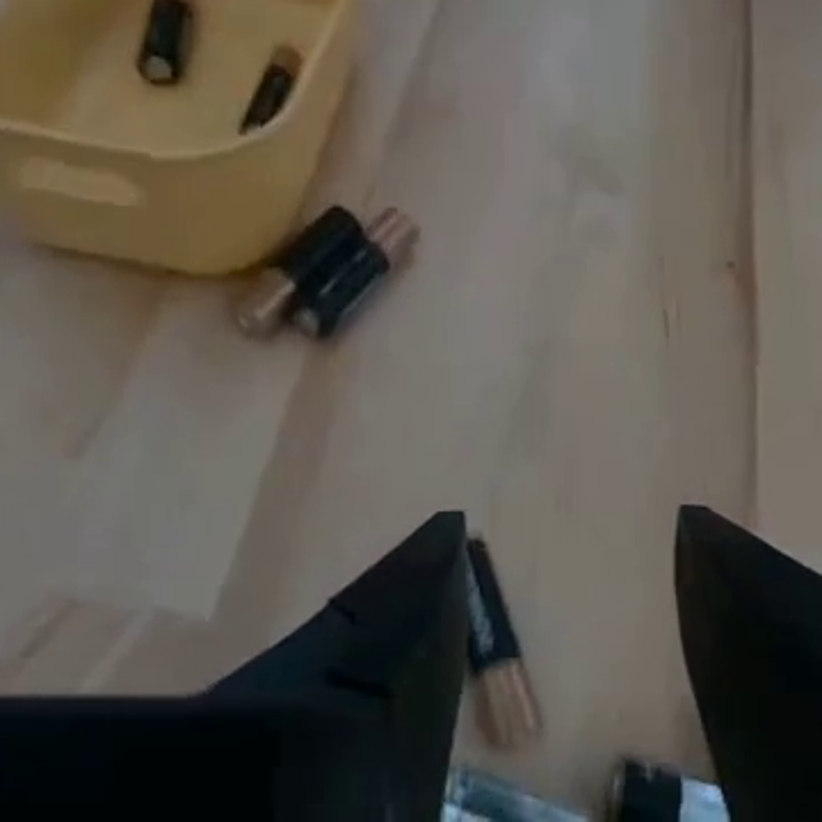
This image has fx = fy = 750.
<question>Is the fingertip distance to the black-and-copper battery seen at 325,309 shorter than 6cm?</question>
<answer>no</answer>
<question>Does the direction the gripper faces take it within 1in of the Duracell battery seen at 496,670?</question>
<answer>no</answer>
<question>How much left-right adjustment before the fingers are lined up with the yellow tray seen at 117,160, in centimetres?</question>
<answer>9.9cm to the left to line up with the yellow tray seen at 117,160.</answer>
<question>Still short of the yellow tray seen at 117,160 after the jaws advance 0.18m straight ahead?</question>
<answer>no</answer>
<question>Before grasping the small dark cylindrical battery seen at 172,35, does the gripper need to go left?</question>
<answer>yes</answer>
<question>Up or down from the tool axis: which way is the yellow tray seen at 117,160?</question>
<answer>In the tool frame, the vertical direction toward the yellow tray seen at 117,160 is up.</answer>
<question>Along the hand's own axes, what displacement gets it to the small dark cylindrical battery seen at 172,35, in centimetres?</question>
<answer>The TCP reaches the small dark cylindrical battery seen at 172,35 after a tool-frame translation of 12.2cm to the left, 9.0cm up and 19.7cm forward.</answer>
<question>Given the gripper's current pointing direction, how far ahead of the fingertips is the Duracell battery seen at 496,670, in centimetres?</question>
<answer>About 4.6cm, forward only.</answer>
